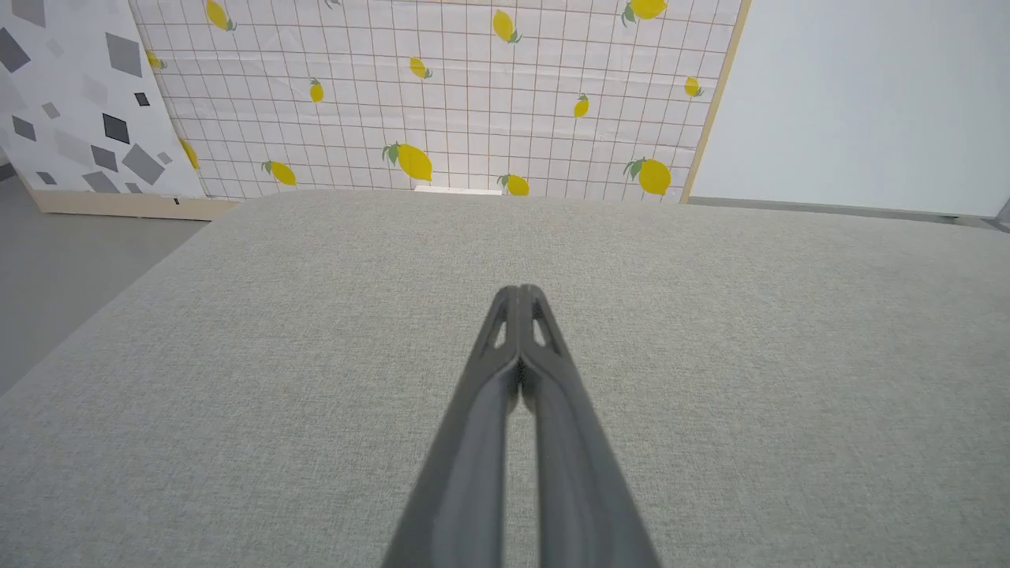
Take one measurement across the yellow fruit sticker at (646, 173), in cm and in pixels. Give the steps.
Actual span ≈ 10.8 cm
Opposite edges: (626, 164), (668, 184)
Apparent span = √((668 - 626)² + (184 - 164)²) = 47 px
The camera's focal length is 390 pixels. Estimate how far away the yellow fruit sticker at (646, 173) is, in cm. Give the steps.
Distance from the camera = focal length × actual span / apparent span = 390 × 10.8 / 47 = 89.6 cm
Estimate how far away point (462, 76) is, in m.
0.756
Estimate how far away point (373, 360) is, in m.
0.233
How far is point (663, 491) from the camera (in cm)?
17.6
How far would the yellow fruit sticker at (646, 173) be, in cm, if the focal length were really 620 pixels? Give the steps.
Distance from the camera = focal length × actual span / apparent span = 620 × 10.8 / 47 = 142.5 cm
